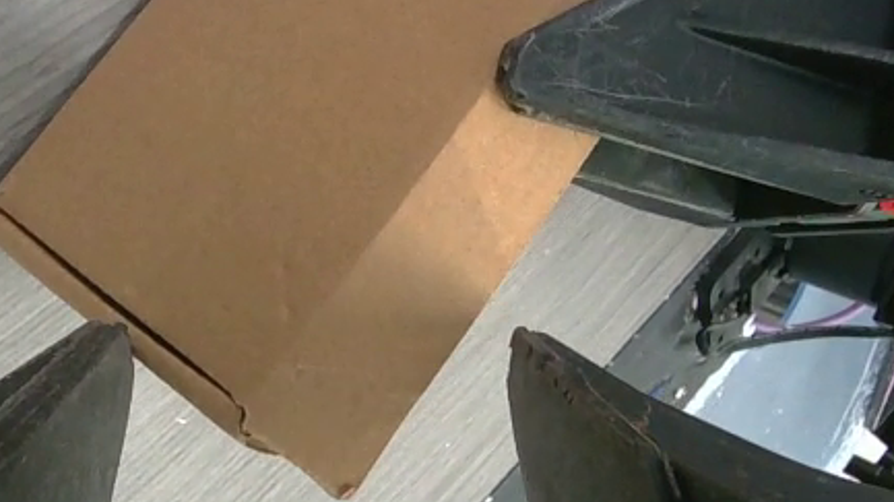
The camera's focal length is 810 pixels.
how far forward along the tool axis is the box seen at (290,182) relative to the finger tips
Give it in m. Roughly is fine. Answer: That'd be 0.03 metres.
